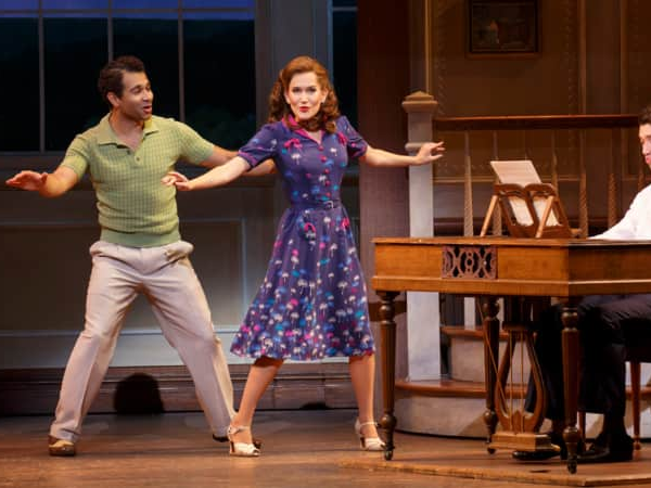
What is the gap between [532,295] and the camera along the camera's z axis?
940 cm

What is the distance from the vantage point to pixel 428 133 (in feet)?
39.4

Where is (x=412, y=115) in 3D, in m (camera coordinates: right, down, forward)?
(0.37, -0.55, 11.98)

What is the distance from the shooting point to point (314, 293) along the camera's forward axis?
34.9ft

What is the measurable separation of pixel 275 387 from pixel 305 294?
3169 millimetres

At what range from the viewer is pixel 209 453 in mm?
10983

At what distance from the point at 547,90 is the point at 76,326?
266 cm

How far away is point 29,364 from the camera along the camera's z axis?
13.9 metres

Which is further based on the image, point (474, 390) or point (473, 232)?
point (473, 232)

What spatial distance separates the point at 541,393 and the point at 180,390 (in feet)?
13.3

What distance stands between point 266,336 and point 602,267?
1.72m

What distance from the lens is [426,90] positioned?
1424 cm

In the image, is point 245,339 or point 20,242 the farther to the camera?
point 20,242

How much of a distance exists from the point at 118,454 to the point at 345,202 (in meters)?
3.30

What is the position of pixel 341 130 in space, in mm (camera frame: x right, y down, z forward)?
(61, -439, 10926)

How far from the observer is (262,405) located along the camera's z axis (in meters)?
13.7

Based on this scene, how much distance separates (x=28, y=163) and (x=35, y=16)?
776 millimetres

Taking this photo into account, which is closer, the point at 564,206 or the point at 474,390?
the point at 474,390

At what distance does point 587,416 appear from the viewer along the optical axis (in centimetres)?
1135

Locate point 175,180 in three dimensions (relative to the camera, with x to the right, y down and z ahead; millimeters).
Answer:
(-537, -227, 10085)

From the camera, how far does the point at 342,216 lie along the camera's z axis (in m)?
10.8
